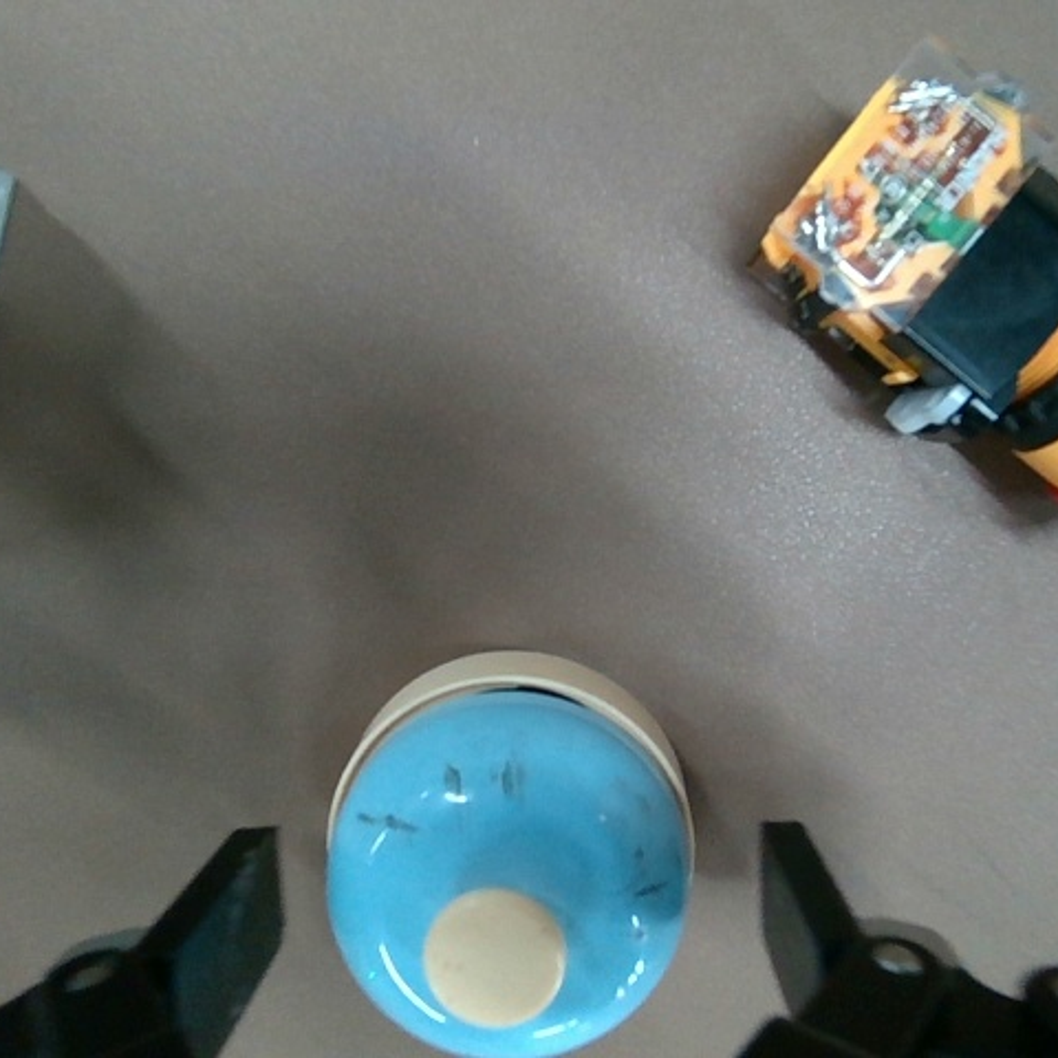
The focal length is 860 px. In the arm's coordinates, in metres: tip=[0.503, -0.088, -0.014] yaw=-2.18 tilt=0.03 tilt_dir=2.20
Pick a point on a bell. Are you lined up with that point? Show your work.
Bell: pixel (510, 871)
Spot straight below the gripper: (519, 842)
Error right in the picture: about 0.002 m
Error up in the picture: about 0.018 m, after correcting for the viewing angle (in raw pixels, the point is below the landing spot)
Picture right, in the arm's axes = (cos(yaw), sin(yaw)) = (cos(-2.18), sin(-2.18)) = (-0.572, -0.820)
Picture up, in the arm's axes = (-sin(yaw), cos(yaw)) = (0.820, -0.572)
Move = error right * picture right + error up * picture up = 0.002 * (-0.572, -0.820) + 0.018 * (0.820, -0.572) = (0.014, -0.012) m
Target = tip + move = (0.503, -0.088) + (0.014, -0.012) = (0.517, -0.100) m
Distance to move = sqrt(0.014^2 + (-0.012)^2) = 0.018 m
Lined up (within 0.02 m)? 0.018 < 0.02, so yes
